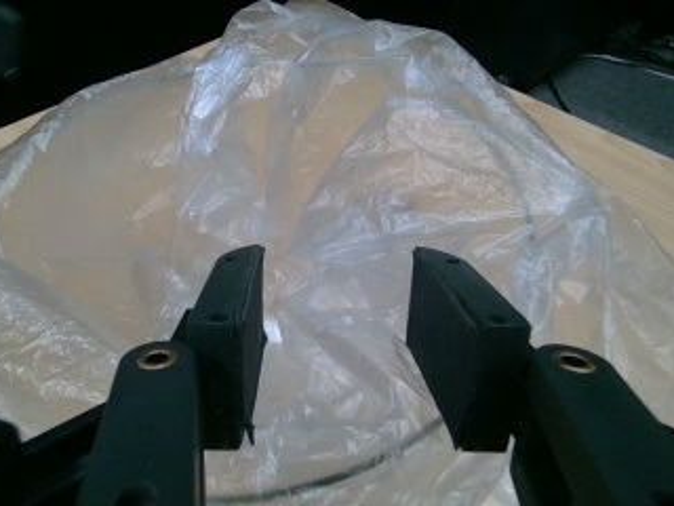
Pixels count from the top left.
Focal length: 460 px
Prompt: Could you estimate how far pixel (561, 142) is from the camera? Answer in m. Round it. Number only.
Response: 0.40

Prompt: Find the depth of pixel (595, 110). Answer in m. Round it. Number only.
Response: 1.54

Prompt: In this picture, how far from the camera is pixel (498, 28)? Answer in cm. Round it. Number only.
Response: 141

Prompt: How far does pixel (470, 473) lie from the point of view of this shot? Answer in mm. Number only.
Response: 228

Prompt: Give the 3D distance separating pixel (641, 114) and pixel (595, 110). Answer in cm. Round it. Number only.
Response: 13

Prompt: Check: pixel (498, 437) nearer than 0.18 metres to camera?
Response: yes

